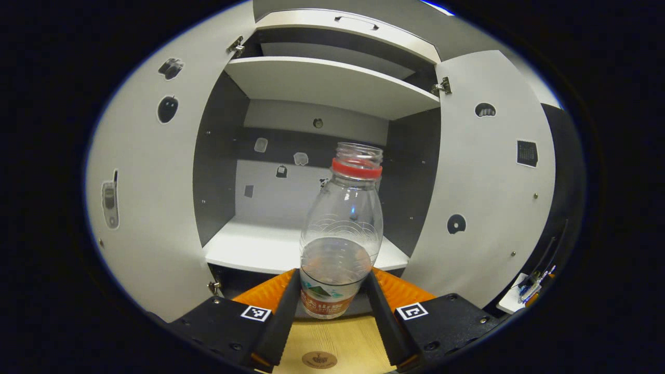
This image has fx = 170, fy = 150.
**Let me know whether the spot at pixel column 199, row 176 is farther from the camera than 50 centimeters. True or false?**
false

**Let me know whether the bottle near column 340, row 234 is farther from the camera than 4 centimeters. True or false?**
true

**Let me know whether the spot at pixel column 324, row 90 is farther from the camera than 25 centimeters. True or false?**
true

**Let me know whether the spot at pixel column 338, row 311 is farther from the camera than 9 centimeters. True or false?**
true

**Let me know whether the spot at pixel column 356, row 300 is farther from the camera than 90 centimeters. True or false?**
false

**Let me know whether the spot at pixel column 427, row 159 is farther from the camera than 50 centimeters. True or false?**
false

